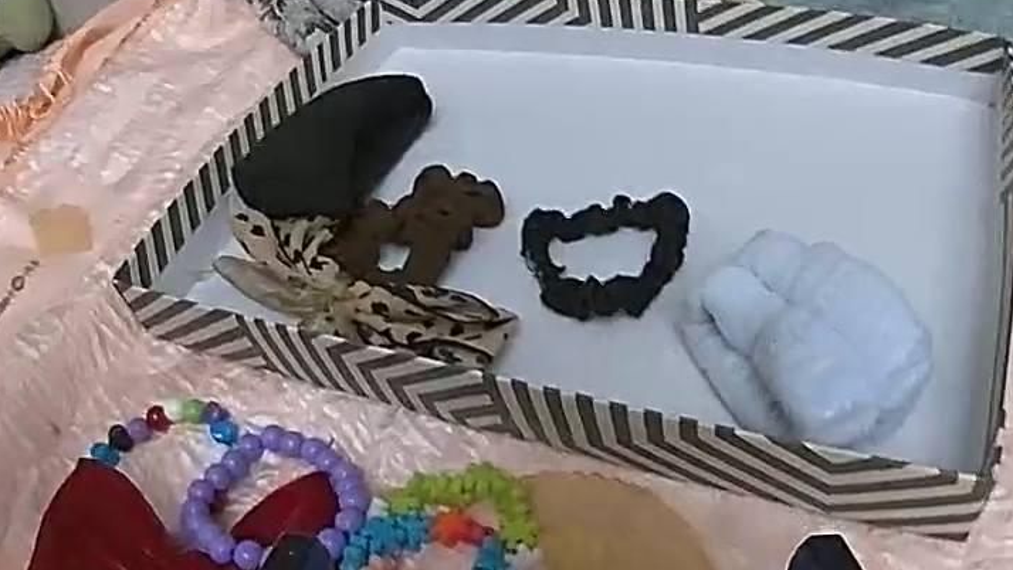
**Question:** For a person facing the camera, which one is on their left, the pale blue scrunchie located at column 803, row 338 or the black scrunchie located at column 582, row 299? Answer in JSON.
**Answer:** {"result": "the pale blue scrunchie"}

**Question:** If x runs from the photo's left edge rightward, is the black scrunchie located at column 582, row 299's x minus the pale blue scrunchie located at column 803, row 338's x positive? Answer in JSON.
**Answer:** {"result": "no"}

